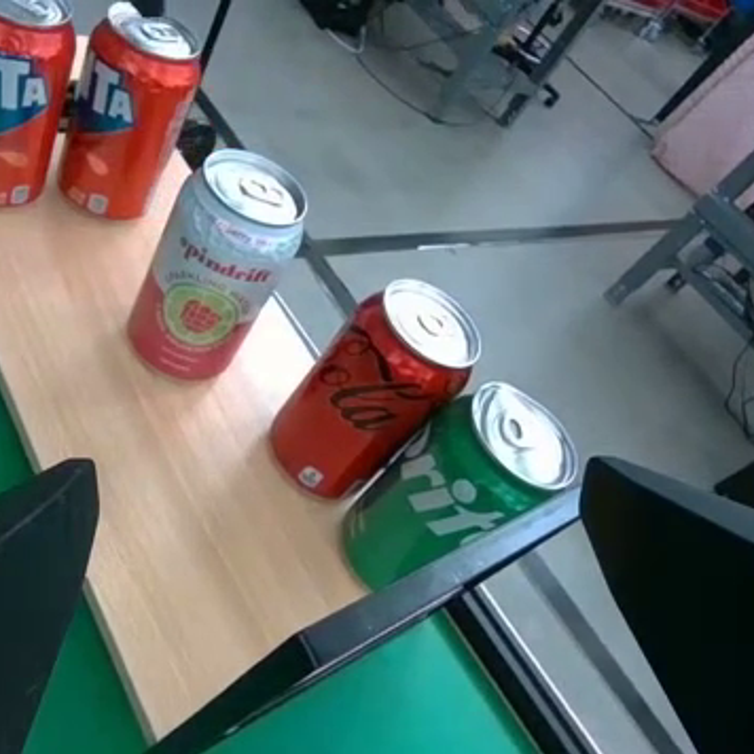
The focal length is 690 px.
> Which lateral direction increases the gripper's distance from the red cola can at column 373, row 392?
left
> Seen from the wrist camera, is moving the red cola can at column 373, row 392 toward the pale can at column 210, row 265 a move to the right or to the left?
left
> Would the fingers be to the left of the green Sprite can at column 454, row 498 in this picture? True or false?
True.
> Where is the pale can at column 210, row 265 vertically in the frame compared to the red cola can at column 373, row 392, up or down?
up
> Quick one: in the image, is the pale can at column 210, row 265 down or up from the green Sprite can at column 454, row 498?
up
